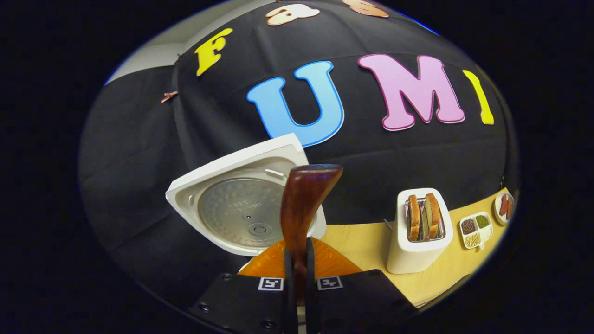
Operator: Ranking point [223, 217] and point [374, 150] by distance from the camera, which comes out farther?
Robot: point [374, 150]
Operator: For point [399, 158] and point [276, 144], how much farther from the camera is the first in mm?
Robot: ~240 mm
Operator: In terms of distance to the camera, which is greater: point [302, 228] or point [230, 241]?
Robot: point [230, 241]
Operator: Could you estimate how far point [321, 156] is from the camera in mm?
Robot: ~508 mm
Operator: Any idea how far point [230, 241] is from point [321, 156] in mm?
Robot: ~405 mm
